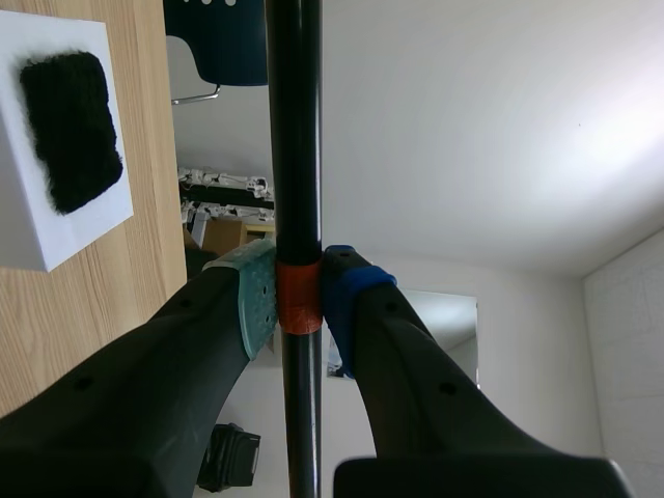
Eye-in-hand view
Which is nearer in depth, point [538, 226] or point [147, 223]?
Point [147, 223]
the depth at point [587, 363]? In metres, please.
2.65 metres
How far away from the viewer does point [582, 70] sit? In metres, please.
1.33 metres
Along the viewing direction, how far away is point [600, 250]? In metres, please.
2.44 metres
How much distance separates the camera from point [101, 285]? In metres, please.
0.46 metres
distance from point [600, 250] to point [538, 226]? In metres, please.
0.49 metres
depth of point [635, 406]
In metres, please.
2.21 metres
